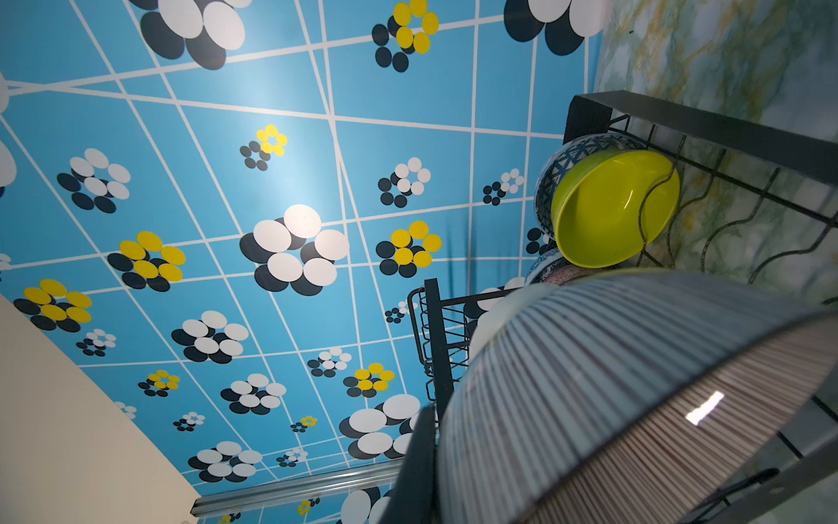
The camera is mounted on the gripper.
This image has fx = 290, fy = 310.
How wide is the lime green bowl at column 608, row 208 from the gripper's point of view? 11.4cm.
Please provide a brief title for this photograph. Dishes in a Black Wire Rack
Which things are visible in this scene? A yellow-green bowl, a large striped dish, some patterned dishware, a black wire rack, blue floral wall covering and a marbled surface are visible.
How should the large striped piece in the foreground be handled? Grip it securely by the rim and lift it clear of the neighbouring dishes and wires without knocking it.
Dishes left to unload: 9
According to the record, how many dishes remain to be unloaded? The record states that 9 dishes remain to be unloaded.
